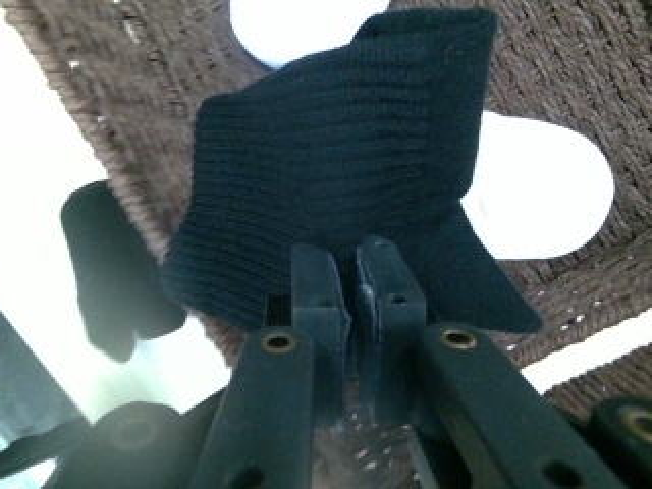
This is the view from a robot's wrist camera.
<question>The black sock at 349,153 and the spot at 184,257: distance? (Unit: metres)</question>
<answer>I'd say 0.072 metres.</answer>
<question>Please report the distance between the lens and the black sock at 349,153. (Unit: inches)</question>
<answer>Roughly 4.7 inches.</answer>
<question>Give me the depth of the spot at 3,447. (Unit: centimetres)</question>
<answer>That's 46.4 centimetres.</answer>
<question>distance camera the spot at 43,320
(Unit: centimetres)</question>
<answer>Its depth is about 30.0 centimetres.</answer>
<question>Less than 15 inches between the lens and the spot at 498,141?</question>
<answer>Yes</answer>
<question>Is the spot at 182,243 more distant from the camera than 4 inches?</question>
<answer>Yes</answer>
